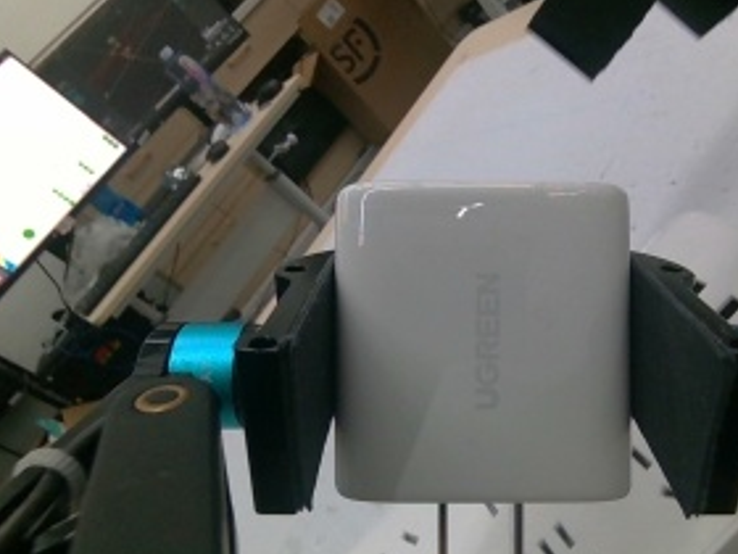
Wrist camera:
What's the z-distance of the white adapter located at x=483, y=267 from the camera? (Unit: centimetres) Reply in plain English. From where the picture was taken, the white adapter located at x=483, y=267 is about 9.2 centimetres away.
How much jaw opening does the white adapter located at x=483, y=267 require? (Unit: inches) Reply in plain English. A grasp on the white adapter located at x=483, y=267 requires a jaw opening of about 1.8 inches.
